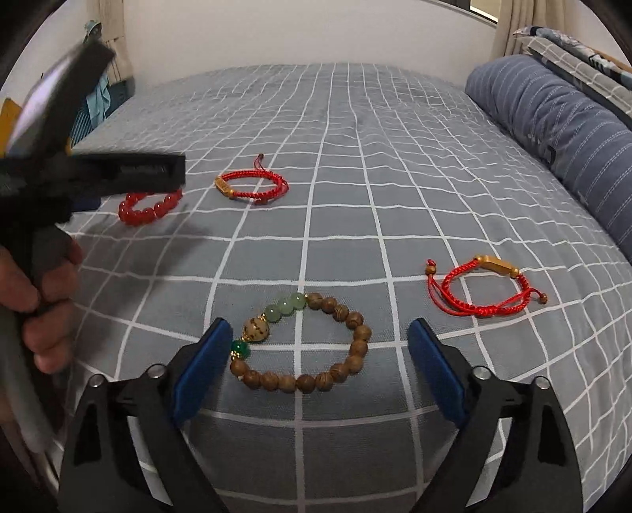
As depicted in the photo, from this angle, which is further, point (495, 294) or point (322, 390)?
point (495, 294)

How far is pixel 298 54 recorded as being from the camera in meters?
0.709

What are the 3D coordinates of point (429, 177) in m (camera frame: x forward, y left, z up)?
(0.238, -0.116, 0.086)

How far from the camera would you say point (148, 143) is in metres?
0.348

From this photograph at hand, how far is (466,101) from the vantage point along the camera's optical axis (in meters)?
0.593

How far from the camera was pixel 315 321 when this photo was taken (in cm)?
11.8

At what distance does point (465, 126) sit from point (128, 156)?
62.9 cm

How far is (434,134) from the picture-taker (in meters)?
0.371

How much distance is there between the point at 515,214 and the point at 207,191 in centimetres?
31.7

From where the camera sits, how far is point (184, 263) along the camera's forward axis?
0.461 feet

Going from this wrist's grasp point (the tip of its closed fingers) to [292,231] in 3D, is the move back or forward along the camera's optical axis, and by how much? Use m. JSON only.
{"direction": "forward", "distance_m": 0.036}

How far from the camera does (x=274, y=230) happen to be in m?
0.165

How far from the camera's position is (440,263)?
5.70 inches

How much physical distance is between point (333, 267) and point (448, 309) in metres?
0.071

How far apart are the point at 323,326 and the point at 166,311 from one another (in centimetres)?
8.8

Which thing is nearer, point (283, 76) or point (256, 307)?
point (256, 307)

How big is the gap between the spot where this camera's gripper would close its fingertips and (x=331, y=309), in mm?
14

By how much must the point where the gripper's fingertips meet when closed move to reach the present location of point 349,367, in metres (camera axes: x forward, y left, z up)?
(-0.030, -0.011, -0.012)

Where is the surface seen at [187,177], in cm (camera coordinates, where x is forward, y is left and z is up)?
(23.0, 14.9, 8.8)

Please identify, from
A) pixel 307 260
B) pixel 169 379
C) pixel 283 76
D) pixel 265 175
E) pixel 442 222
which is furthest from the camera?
pixel 283 76

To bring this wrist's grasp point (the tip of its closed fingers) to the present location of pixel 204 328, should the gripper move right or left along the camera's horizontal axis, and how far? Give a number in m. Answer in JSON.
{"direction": "left", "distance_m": 0.061}

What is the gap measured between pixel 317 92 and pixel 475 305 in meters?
0.640

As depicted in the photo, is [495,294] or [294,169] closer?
[495,294]

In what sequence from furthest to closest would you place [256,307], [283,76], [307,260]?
[283,76] → [307,260] → [256,307]

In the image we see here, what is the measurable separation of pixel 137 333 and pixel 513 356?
0.700 ft

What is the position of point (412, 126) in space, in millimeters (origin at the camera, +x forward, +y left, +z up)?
(390, -171, 247)

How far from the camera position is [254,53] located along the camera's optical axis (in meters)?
0.697
